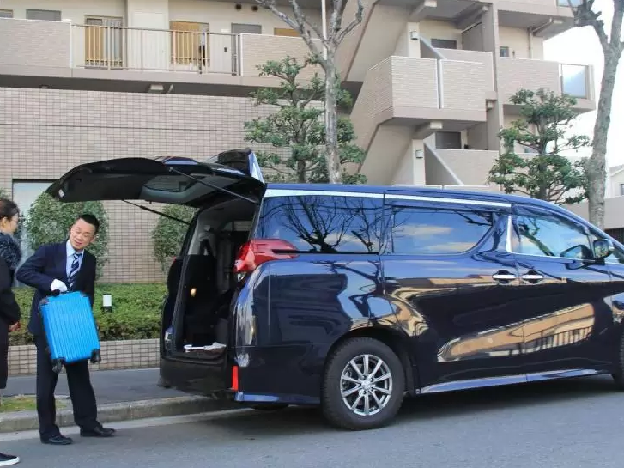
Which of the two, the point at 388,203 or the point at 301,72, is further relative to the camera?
the point at 301,72

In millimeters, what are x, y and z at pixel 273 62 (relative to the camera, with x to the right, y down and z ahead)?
(-762, -3387, 15845)

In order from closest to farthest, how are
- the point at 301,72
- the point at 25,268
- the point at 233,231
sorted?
the point at 25,268 → the point at 233,231 → the point at 301,72

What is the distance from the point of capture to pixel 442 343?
6840mm

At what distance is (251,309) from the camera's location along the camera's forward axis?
6146mm

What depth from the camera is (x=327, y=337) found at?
636 cm

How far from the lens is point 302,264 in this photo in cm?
634

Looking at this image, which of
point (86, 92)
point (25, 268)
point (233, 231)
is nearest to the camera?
point (25, 268)

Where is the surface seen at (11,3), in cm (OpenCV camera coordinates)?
(-682, -524, 1828)

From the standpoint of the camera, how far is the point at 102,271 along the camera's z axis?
46.8 feet

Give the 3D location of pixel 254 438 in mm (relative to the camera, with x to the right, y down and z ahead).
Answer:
(-469, 1666, 6517)

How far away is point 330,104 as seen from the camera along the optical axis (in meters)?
12.2

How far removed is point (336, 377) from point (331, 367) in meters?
0.09

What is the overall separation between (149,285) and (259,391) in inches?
317

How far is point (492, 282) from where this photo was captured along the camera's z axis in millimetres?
7139

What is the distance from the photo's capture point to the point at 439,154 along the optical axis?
18956mm

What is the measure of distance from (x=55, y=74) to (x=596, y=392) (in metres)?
12.7

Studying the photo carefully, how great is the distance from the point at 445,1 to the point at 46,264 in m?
15.0

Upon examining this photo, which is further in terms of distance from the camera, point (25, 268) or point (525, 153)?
point (525, 153)

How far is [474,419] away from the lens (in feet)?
22.9

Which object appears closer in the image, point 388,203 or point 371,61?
point 388,203

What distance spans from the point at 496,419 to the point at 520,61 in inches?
608

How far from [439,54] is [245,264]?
44.9ft
